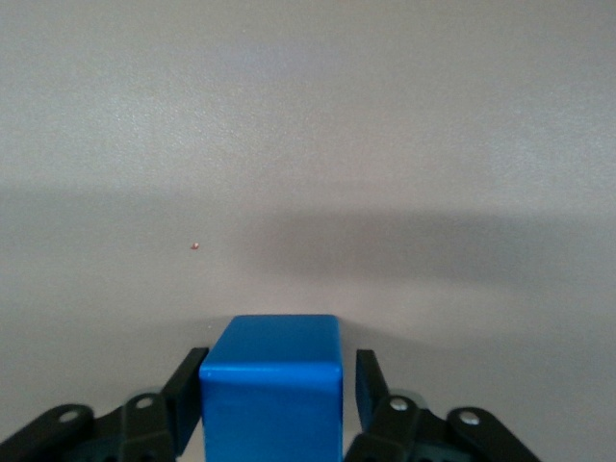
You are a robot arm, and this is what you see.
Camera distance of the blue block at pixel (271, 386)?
~130 mm

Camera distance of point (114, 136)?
~170 mm

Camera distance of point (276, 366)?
~132 mm

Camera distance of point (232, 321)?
~172 mm

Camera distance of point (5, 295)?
~182 mm

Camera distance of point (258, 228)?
~174 mm

